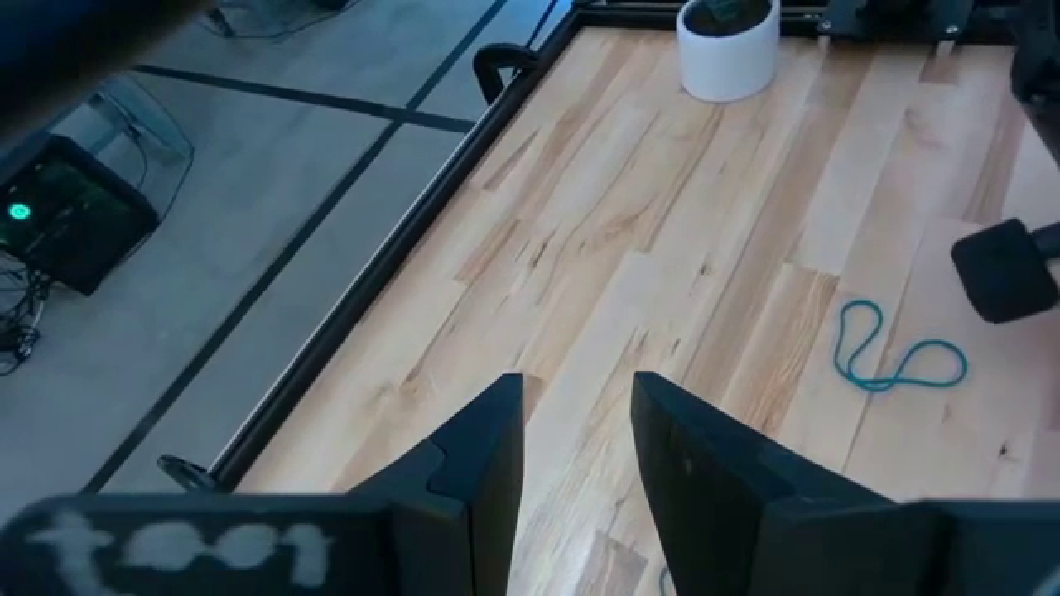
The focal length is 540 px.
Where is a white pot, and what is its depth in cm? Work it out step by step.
Location: (726, 63)
Edges: (679, 51), (777, 51)
Size in the image = 777 - 679 = 98 px
Physical size ≈ 9.7 cm
Distance from the camera = focal length · physical size / size in the image = 540 · 9.7 / 98 = 53.4 cm
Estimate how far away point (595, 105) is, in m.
0.634
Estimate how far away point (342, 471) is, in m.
0.470
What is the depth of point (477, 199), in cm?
60.7
